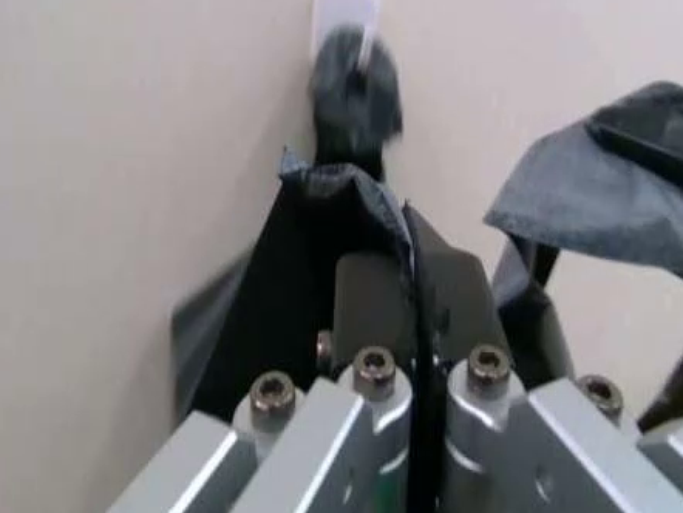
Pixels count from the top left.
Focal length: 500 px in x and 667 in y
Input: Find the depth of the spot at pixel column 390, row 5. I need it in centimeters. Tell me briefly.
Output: About 37.5 centimeters.
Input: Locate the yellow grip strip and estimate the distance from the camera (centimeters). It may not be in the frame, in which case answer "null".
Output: null
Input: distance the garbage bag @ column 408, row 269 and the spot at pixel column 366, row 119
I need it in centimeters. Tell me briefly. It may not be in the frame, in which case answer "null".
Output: approx 23.1 centimeters
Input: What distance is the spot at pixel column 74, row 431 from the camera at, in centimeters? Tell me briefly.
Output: 33.3 centimeters from the camera.
